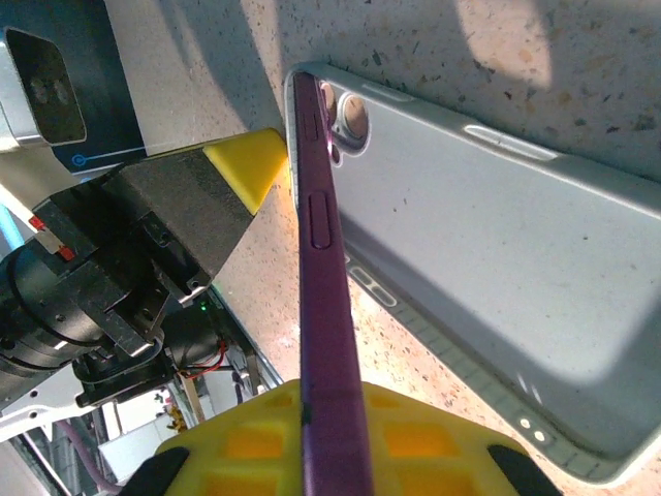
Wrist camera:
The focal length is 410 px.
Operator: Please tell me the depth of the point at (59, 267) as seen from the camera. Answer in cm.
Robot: 14.9 cm
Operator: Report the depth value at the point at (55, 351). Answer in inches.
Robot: 7.2 in
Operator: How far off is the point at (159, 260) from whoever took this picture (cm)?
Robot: 18.1 cm
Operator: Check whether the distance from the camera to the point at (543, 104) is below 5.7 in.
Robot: yes
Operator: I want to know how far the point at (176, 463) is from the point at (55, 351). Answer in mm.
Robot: 162 mm
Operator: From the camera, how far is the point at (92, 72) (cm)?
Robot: 57.3 cm
